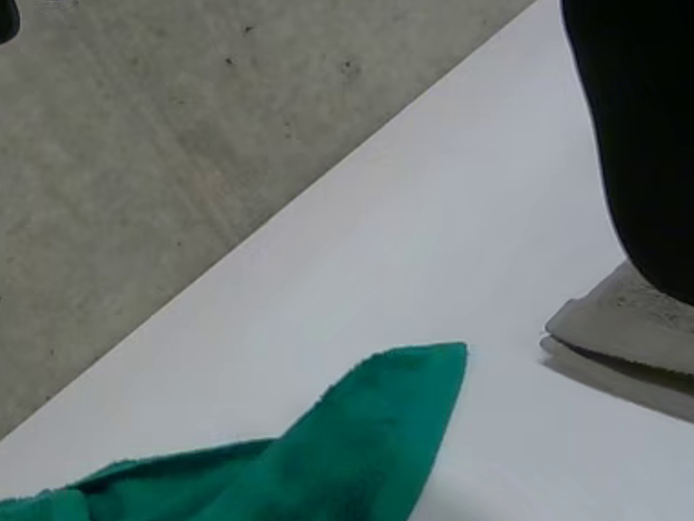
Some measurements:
The 3D distance between the point at (133,498) and the point at (261,474) comes to 85mm.
The point at (472,210) lies at roughly 474mm from the camera.
In this image, the depth of the point at (261,474) is roughly 315mm.
The point at (57,48) is at a depth of 605mm.
The point at (589,498) sits 254mm from the camera.
The z-distance from the camera to the point at (133,498) is 357mm.
The camera is separated from the point at (252,292) by 570mm.
The camera's distance to the point at (530,399) comes out to 304mm.
